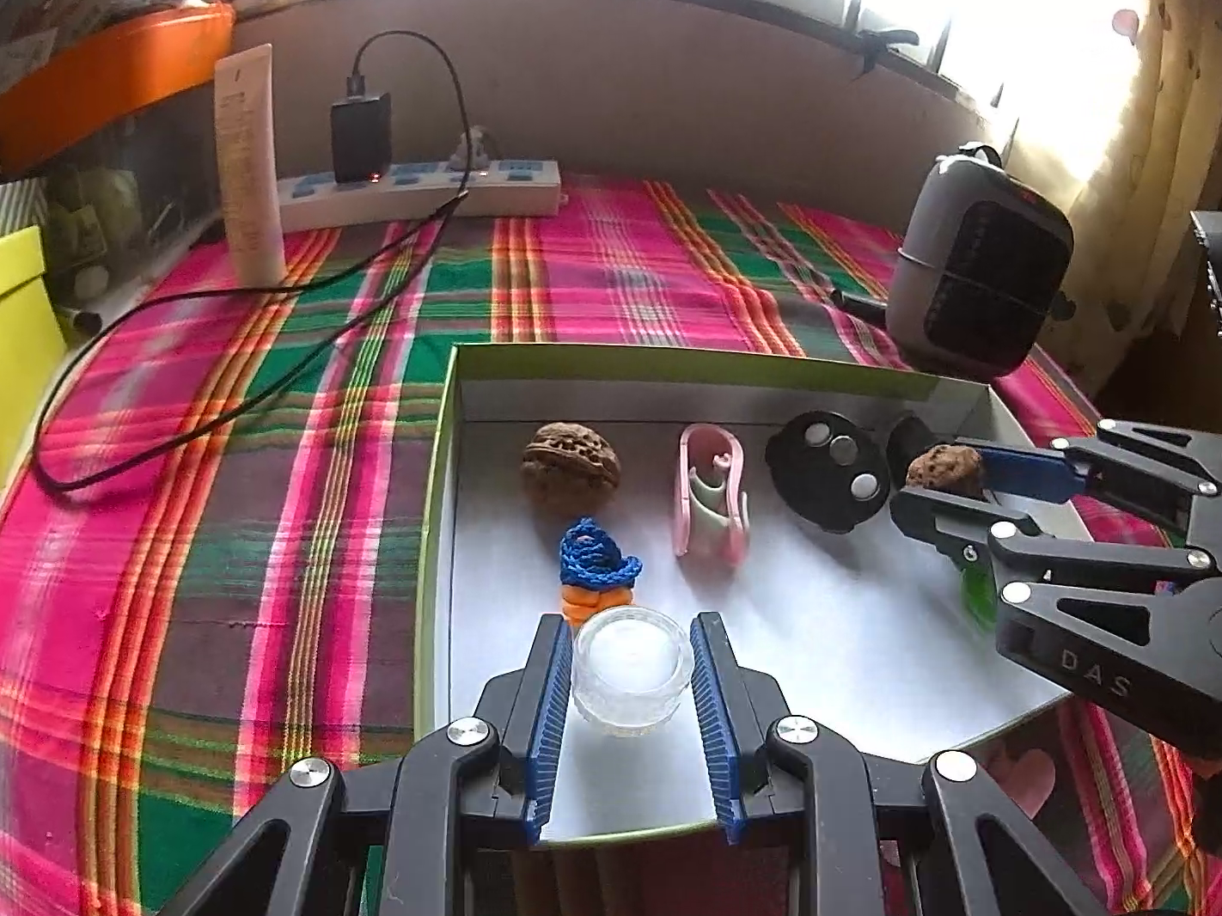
[request] Which way should the shallow box at x=870, y=641 slide to reach the farther side edge of the photo, right or left?
Options: right | left
[reply] left
[request] If this photo were printed as a transparency, would the shallow box at x=870, y=641 appear on the left or right when viewed face-up?
Options: right | left
[reply] right
